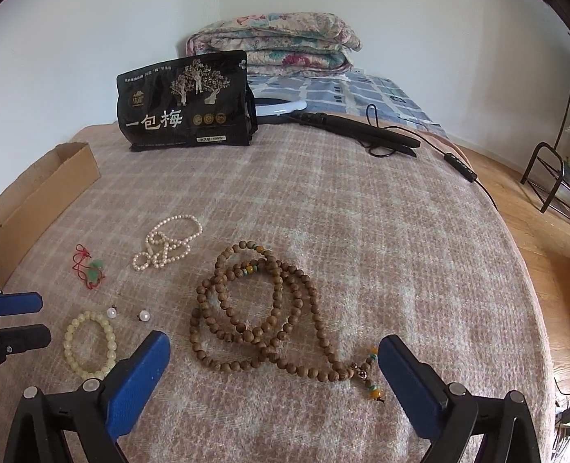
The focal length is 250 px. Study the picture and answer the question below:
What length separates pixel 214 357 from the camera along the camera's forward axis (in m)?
0.144

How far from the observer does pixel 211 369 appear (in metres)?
0.139

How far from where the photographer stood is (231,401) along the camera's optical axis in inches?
4.89

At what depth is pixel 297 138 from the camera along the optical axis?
38.3 cm

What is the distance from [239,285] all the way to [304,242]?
69 millimetres

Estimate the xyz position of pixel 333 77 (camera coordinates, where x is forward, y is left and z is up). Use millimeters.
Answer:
(945, -217, 682)

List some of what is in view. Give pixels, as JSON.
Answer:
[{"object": "brown bead necklace", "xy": [266, 315]}]

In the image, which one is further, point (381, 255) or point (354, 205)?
point (354, 205)

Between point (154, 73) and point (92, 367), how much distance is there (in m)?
0.407

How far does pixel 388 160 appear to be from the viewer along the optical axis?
0.346 metres

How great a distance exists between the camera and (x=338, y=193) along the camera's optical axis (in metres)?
0.275

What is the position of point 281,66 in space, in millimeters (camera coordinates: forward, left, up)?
(933, 4, 730)

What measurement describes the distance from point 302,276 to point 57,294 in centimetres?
24.4

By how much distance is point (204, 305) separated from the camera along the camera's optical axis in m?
0.163

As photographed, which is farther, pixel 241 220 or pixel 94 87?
pixel 94 87

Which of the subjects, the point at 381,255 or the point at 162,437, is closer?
the point at 162,437

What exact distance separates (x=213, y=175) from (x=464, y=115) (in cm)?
174.1

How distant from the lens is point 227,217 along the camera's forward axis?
0.243 metres
